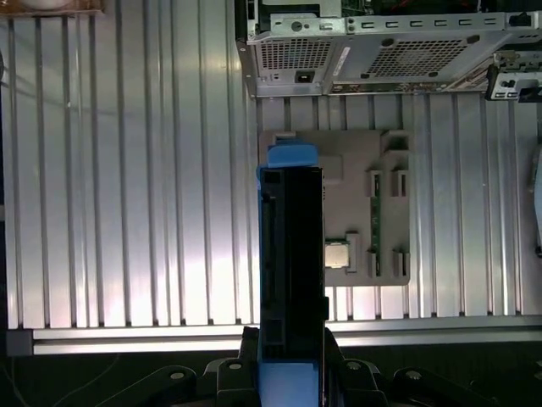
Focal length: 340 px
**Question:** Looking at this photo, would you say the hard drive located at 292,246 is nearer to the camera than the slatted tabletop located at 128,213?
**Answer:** yes

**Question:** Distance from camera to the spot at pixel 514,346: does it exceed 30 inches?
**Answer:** no

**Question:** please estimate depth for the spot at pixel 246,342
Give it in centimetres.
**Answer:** ~12.5 centimetres

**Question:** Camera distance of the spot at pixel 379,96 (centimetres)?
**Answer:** ~47.1 centimetres

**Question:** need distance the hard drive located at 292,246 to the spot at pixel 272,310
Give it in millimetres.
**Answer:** ~23 millimetres

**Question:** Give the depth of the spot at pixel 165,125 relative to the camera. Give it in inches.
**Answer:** ~18.7 inches

